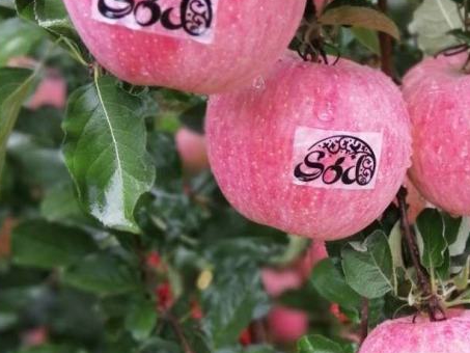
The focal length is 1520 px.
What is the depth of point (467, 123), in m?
0.594
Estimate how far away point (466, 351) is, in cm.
58.7
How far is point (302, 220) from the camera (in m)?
0.580
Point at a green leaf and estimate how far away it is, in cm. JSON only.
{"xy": [107, 151], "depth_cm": 56.8}
